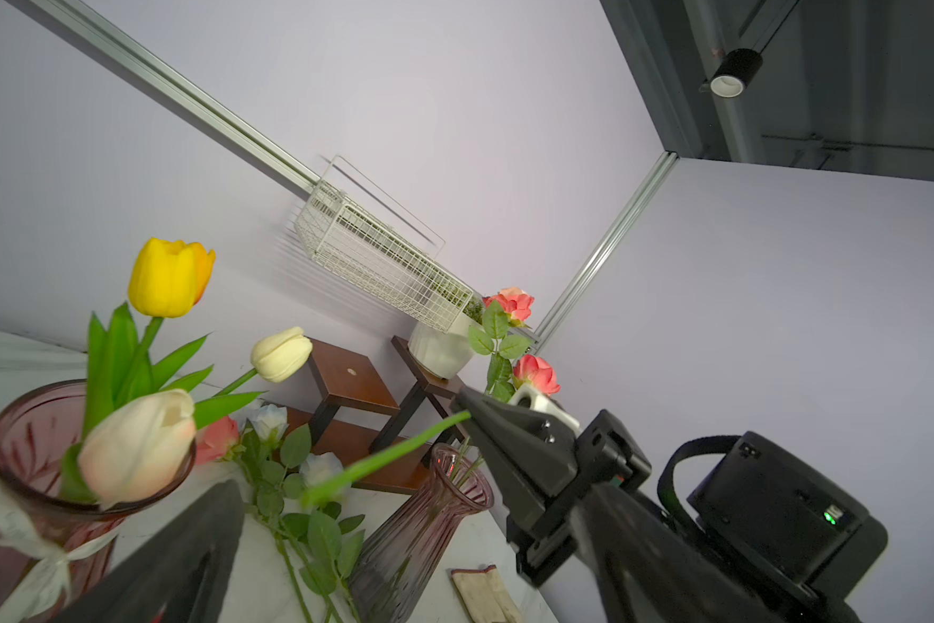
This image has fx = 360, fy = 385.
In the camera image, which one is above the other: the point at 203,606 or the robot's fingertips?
the robot's fingertips
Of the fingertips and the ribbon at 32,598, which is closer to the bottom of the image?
the ribbon at 32,598
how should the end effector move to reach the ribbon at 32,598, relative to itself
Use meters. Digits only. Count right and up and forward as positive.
-0.201, -0.125, +0.038
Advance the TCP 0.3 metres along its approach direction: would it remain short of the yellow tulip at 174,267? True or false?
false
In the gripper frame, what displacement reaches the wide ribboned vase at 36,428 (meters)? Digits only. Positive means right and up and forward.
-0.222, -0.067, +0.091
